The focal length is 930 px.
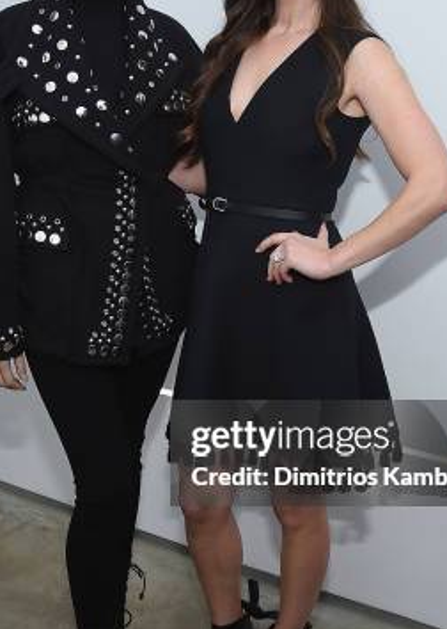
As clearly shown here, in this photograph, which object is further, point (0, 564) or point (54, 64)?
point (0, 564)

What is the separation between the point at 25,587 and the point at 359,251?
4.52ft

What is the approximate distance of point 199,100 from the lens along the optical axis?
5.47 ft

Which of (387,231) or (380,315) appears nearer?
(387,231)

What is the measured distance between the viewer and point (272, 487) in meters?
1.81

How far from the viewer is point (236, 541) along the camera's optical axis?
1.93 meters

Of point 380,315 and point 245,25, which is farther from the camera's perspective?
point 380,315

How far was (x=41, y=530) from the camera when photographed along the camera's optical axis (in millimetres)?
2713

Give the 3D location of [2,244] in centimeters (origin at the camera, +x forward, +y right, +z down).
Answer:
(157, -38, -12)

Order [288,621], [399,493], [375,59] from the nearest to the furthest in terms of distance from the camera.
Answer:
1. [375,59]
2. [288,621]
3. [399,493]

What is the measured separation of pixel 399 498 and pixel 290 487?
585 mm

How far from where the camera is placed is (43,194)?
5.27 feet

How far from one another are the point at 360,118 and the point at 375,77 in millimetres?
88

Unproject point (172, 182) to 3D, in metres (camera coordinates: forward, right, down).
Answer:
(1.77, -0.10, -0.25)

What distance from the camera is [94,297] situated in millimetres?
1614

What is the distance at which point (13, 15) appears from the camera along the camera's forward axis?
1588mm

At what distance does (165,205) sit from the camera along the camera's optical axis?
66.9 inches

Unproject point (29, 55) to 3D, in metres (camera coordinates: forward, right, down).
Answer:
(1.53, -0.32, -0.43)

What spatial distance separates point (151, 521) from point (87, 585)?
0.95 m

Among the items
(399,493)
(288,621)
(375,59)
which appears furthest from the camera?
(399,493)

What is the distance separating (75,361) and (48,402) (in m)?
0.12

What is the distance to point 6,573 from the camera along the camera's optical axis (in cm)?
249

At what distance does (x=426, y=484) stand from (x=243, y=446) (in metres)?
0.65
